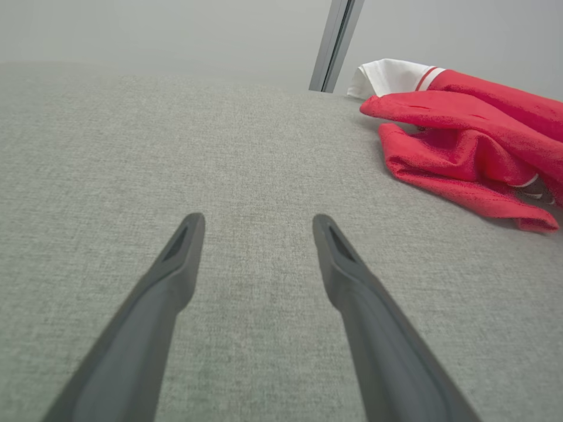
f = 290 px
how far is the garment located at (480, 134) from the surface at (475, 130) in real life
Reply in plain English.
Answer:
The estimated distance from the garment located at (480, 134) to the surface at (475, 130) is 0.5 centimetres.
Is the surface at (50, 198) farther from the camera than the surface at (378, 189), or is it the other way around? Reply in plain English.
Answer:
Ranking the surface at (50, 198) and the surface at (378, 189) by depth, the farther comes out as the surface at (378, 189).
